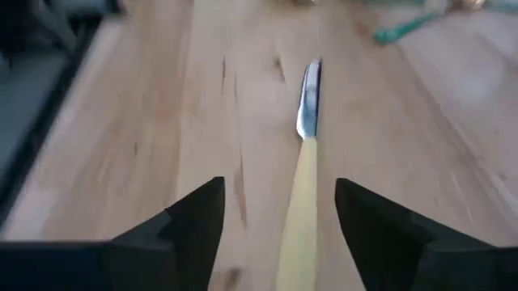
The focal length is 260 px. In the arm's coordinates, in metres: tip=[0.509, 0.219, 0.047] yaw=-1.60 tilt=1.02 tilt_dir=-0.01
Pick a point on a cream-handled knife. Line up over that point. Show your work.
Cream-handled knife: pixel (295, 279)
Where the gripper would land: (279, 236)
Gap right in the image ≈ 0.009 m
Gap up in the image ≈ -0.024 m
Image right, in the arm's axes = (cos(yaw), sin(yaw)) = (cos(-1.60), sin(-1.60)) = (-0.029, -1.000)
Image up, in the arm's axes = (-sin(yaw), cos(yaw)) = (1.000, -0.029)
Move = gap right × image right + gap up × image up = 0.009 × (-0.029, -1.000) + (-0.024) × (1.000, -0.029) = (-0.024, -0.008) m
New position = tip + move = (0.509, 0.219) + (-0.024, -0.008) = (0.485, 0.211) m
Length of the move = √((-0.024)² + (-0.008)²) = 0.025 m
Lined up before moving (within 0.02 m)? 0.025 ≥ 0.02, so no
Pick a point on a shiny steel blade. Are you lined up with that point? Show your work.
Shiny steel blade: pixel (310, 91)
Where the gripper would land: (279, 236)
Gap right in the image ≈ 0.034 m
Gap up in the image ≈ 0.128 m
Image right, in the arm's axes = (cos(yaw), sin(yaw)) = (cos(-1.60), sin(-1.60)) = (-0.029, -1.000)
Image up, in the arm's axes = (-sin(yaw), cos(yaw)) = (1.000, -0.029)
Move = gap right × image right + gap up × image up = 0.034 × (-0.029, -1.000) + 0.128 × (1.000, -0.029) = (0.127, -0.038) m
New position = tip + move = (0.509, 0.219) + (0.127, -0.038) = (0.636, 0.181) m
Length of the move = √(0.127² + (-0.038)²) = 0.133 m
Lined up (within 0.02 m)? 0.133 ≥ 0.02, so no
